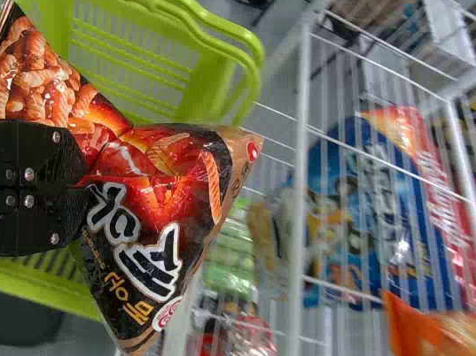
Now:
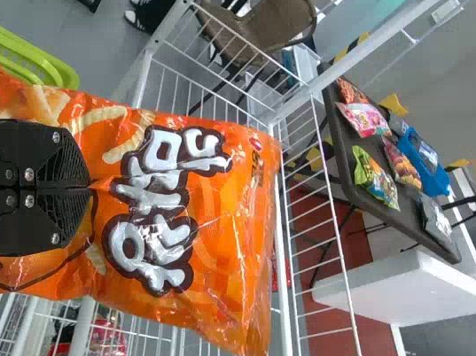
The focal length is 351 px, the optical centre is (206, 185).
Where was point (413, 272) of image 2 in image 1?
out of view
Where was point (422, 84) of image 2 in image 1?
out of view
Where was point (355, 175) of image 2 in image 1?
out of view
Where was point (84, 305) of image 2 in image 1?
[290, 331]
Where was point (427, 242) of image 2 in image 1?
out of view
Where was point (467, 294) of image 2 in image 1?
out of view
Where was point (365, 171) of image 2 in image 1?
out of view
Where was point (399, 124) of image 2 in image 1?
out of view
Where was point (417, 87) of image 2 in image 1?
out of view
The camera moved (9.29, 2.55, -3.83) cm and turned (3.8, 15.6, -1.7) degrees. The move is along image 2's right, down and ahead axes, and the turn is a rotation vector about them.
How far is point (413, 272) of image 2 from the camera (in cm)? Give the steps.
Same point in image 1: out of view, so can't triangulate
Depth by eye ~ 152.0 cm
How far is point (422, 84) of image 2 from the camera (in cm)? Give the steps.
Same point in image 1: out of view, so can't triangulate
Depth by eye ~ 172.8 cm
